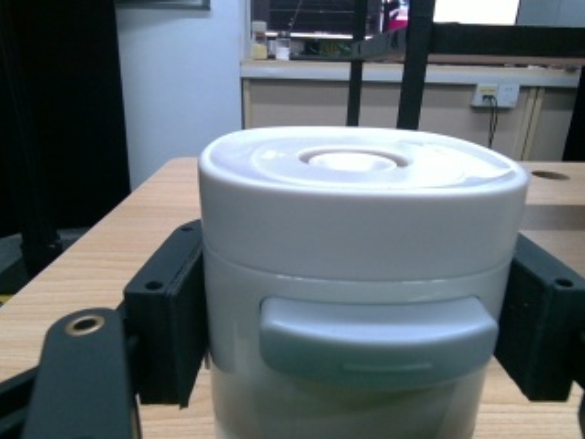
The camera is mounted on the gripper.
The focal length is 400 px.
I'd like to know the distance between the surface at x=244, y=213 and the container at x=359, y=275. Use cm. Just the number.
Answer:
2
please estimate depth for the container at x=359, y=275
Use cm. Just the number.
Answer:
6
If you measured from the camera, would the surface at x=366, y=205 or the surface at x=565, y=128 be closer?
Answer:
surface at x=366, y=205
i need the depth for the surface at x=342, y=266
Use cm. Just the number.
Answer:
6
